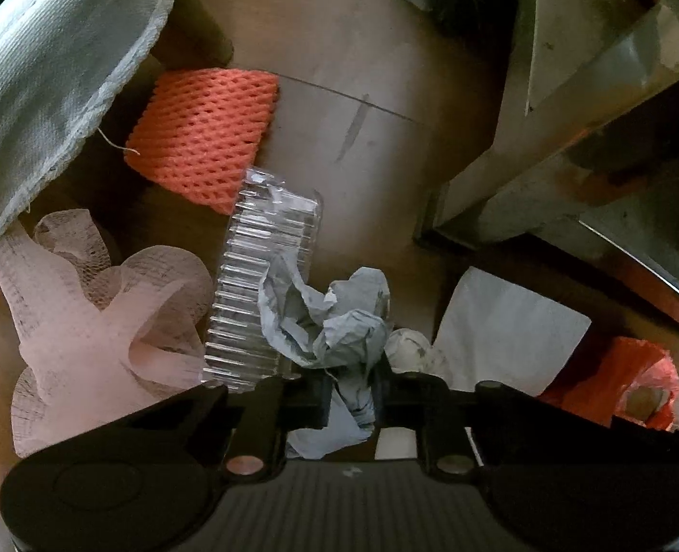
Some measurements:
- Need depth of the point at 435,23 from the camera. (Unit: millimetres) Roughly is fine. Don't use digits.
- Two hundred twenty-two millimetres
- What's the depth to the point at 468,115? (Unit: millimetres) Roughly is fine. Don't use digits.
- Two hundred seventeen millimetres
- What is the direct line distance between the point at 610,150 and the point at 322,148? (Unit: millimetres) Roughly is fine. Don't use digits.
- One hundred sixty-one millimetres
